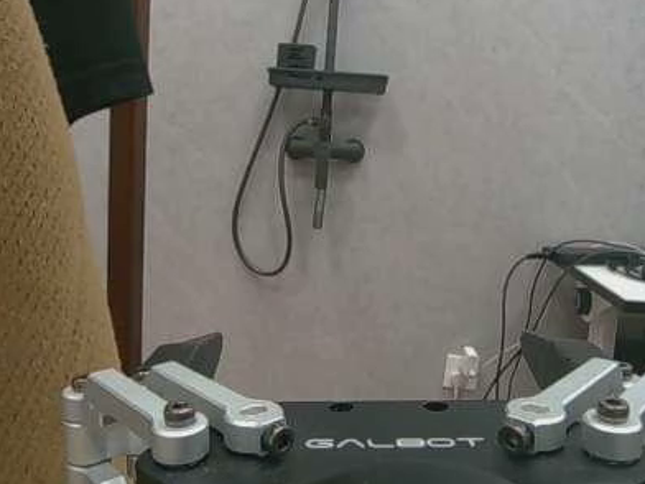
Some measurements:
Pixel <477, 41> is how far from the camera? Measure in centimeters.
It's about 155.8 centimeters away.
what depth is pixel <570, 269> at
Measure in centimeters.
That's 136.9 centimeters.
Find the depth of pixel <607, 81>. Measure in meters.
Looks like 1.560 meters.
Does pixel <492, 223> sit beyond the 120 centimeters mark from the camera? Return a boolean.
True
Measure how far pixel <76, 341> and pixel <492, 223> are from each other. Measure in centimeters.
That's roughly 144.7 centimeters.
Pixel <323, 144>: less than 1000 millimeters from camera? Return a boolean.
False
